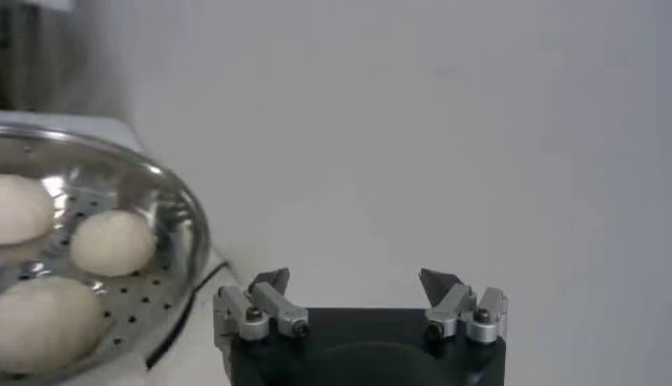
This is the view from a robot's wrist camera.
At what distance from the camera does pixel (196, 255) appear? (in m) Approx. 0.326 m
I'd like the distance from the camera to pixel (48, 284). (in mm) Approx. 277 mm
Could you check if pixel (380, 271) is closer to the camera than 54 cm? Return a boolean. True
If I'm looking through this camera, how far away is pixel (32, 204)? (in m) Approx. 0.326 m
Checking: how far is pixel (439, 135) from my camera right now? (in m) Approx. 0.357 m
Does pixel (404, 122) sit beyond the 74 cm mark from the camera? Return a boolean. False
